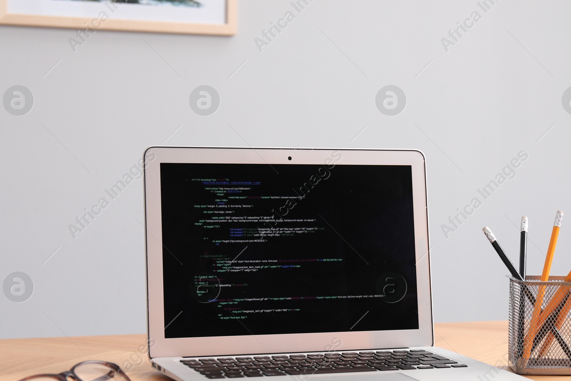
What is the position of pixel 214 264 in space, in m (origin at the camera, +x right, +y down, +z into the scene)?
(-0.08, 0.09, 0.78)

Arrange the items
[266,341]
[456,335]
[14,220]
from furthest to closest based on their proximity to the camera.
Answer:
[14,220] → [456,335] → [266,341]

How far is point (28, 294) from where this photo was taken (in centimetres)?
169

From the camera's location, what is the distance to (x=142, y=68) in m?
1.74

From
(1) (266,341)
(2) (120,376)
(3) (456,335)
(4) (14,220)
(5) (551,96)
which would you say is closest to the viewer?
(2) (120,376)

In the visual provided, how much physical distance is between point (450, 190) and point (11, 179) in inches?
47.7

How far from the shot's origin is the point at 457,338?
0.99 m

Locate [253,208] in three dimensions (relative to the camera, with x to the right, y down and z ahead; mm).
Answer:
(-39, 23, 807)

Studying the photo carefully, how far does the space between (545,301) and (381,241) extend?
209mm

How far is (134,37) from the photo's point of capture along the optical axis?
1.73 meters

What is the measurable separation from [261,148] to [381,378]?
1.06 feet

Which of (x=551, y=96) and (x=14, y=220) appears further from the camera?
(x=551, y=96)

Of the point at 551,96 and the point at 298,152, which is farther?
the point at 551,96

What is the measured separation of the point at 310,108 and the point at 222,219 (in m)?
1.09

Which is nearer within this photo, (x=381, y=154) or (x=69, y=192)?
(x=381, y=154)

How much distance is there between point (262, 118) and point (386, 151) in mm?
987

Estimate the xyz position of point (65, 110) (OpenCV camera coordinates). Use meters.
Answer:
(-0.57, -0.21, 1.70)

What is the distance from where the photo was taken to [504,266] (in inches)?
77.4

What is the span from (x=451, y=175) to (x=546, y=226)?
358mm

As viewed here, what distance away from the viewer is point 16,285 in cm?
169

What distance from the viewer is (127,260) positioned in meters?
1.75

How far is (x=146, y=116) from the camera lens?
1745 mm

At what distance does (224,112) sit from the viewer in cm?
179
